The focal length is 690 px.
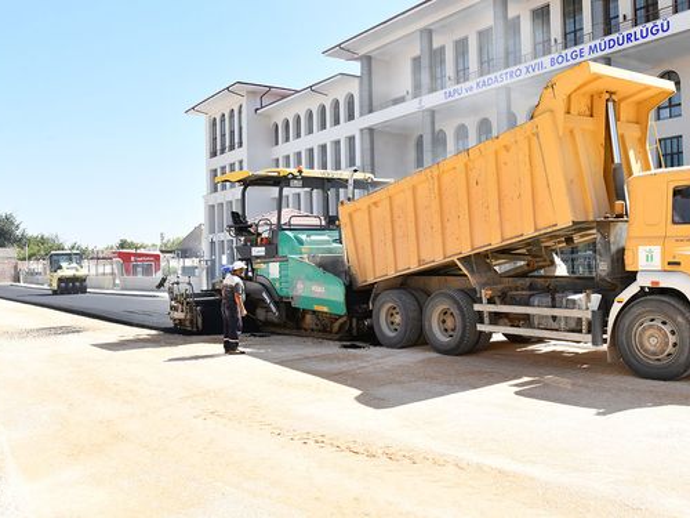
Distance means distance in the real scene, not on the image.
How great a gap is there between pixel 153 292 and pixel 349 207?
2776 centimetres

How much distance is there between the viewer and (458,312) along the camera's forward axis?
9.65 meters

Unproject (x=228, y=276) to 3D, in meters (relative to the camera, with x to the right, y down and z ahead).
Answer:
(-1.88, 0.29, 11.36)

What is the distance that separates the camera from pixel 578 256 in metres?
11.1

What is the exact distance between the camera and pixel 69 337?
13.8 metres

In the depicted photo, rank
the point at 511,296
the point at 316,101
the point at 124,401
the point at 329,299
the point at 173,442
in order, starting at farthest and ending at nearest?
1. the point at 316,101
2. the point at 329,299
3. the point at 511,296
4. the point at 124,401
5. the point at 173,442

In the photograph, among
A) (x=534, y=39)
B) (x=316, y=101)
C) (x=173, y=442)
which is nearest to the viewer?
(x=173, y=442)

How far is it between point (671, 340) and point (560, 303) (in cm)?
147

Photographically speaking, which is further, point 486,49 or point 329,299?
point 486,49

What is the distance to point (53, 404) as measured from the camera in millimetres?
7410

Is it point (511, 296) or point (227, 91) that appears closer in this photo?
point (511, 296)

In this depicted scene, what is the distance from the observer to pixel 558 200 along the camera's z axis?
8037mm

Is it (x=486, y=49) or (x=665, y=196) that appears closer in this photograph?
(x=665, y=196)

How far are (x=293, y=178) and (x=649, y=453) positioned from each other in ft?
27.8

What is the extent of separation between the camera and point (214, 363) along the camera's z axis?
32.1 feet

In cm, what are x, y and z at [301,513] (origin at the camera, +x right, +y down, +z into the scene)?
(-25, 147, 405)

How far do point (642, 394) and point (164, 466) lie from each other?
4647 mm

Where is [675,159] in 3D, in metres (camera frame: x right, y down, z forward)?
(10.87, -3.27, 22.34)

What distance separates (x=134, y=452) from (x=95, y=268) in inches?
1750

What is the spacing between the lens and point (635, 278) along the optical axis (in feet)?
26.3

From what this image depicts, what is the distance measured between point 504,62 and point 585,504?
2275 cm

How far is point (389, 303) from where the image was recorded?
35.4ft

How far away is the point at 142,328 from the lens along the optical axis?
15310 millimetres
